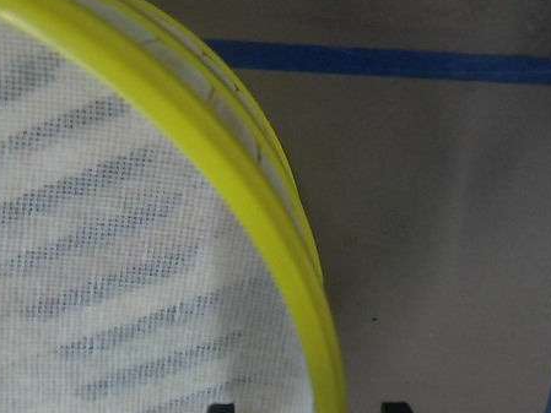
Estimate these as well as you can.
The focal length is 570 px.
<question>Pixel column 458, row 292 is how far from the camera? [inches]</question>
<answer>That's 9.7 inches.</answer>
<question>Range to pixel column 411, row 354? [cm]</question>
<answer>About 25.5 centimetres.</answer>
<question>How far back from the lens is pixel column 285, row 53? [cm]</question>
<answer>It's roughly 21.3 centimetres from the lens.</answer>
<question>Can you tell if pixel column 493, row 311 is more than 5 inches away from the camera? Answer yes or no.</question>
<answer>Yes.</answer>
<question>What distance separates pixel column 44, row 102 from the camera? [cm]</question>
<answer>The depth is 13.1 centimetres.</answer>
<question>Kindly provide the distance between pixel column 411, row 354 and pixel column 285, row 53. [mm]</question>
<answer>About 143 millimetres, straight-line.</answer>
